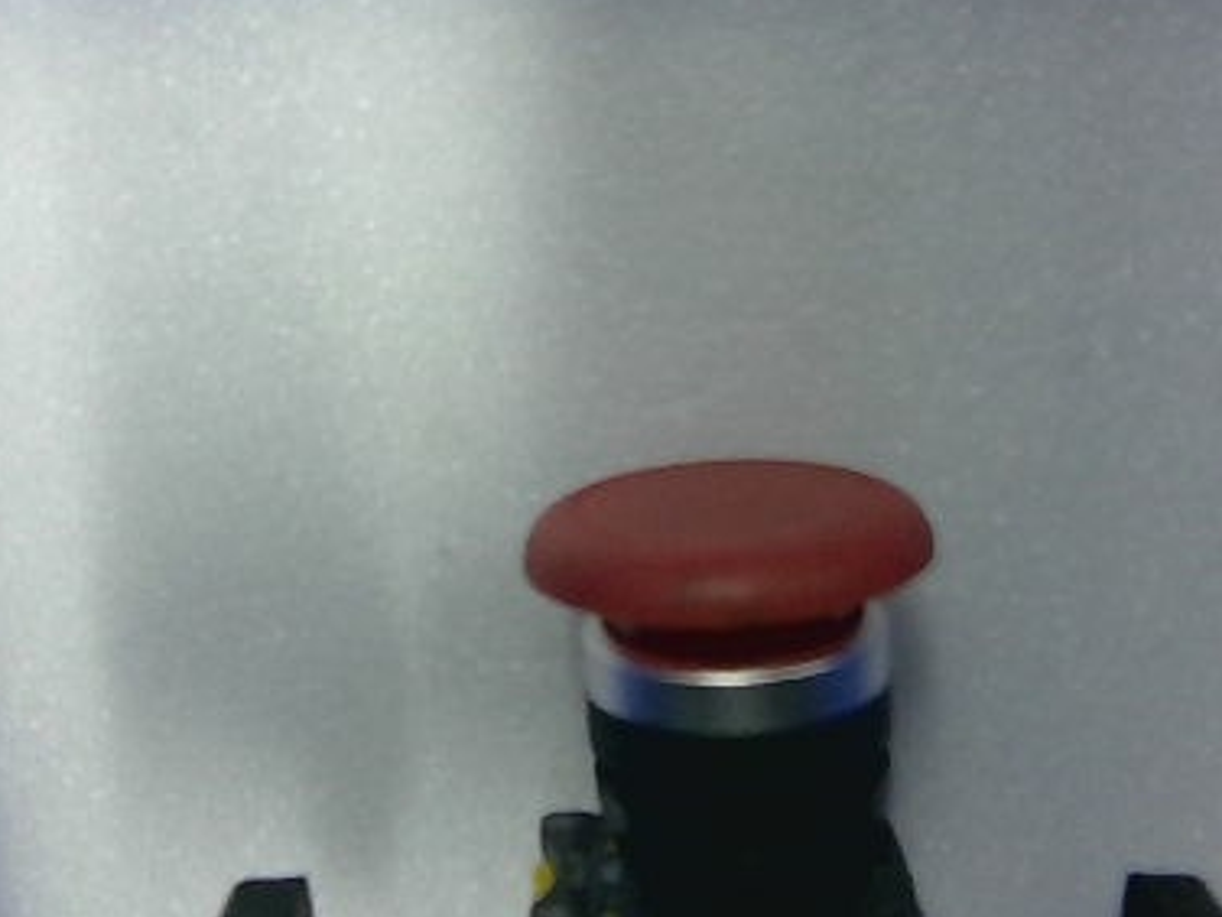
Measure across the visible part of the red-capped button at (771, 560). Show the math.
Actual size: about 3.6 cm
Endpoints: (528, 560), (927, 560)
Size in the image = 927 - 528 = 399 px
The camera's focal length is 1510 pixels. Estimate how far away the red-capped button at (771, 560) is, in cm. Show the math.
Depth = focal length * actual size / size in the image = 1510 * 3.6 / 399 = 13.6 cm
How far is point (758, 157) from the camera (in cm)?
15.8
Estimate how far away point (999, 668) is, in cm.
16.5
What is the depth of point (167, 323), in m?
0.161
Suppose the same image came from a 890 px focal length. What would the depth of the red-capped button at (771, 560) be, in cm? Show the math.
Depth = focal length * actual size / size in the image = 890 * 3.6 / 399 = 8.0 cm
